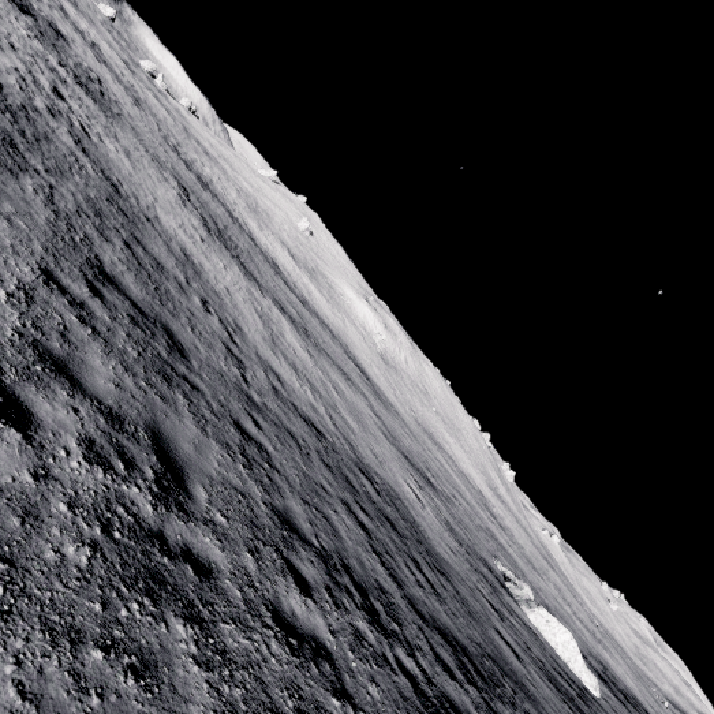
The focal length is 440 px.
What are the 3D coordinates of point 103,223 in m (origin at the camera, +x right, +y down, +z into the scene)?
(-6.36, -3.35, 10.44)

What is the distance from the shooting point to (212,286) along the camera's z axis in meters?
15.6

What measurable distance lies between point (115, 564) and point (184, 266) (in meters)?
12.3

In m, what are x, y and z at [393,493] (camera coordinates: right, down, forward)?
(1.35, 5.25, 17.14)

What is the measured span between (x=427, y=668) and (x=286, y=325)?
1815cm

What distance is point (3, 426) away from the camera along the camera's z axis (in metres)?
3.63

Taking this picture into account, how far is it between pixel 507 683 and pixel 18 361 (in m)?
12.2

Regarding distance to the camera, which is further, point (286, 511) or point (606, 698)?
point (606, 698)

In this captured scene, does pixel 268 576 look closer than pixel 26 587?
No

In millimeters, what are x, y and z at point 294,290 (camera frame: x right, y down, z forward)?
(-6208, -6513, 41657)

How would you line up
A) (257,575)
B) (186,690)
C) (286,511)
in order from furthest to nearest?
(286,511)
(257,575)
(186,690)

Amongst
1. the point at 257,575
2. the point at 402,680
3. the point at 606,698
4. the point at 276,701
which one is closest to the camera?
the point at 276,701

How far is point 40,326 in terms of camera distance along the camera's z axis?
5.17 meters

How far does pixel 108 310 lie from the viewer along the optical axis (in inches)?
285

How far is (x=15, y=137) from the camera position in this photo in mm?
9455

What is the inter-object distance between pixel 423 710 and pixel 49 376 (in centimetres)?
655

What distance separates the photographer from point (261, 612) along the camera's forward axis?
4791mm

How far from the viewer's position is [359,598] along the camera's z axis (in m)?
7.25

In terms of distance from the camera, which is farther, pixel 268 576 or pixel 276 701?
pixel 268 576

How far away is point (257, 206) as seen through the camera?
64755 mm

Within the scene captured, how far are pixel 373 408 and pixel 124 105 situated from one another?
27.7 meters

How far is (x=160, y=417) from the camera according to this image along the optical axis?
6.06 m

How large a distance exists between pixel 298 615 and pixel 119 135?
23.1 m
